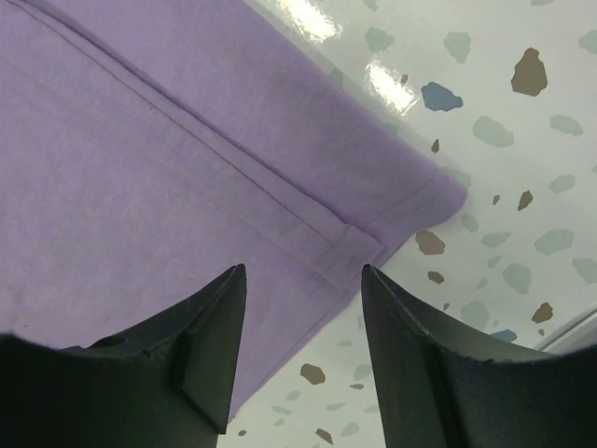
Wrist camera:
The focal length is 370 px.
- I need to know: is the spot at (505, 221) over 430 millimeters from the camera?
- no
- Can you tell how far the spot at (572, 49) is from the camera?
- about 156 millimeters
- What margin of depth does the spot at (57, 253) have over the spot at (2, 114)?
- about 31 millimeters
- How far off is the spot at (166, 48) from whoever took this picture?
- about 165 millimeters
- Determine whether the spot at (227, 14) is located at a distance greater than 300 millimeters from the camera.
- no
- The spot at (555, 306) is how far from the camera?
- about 207 millimeters
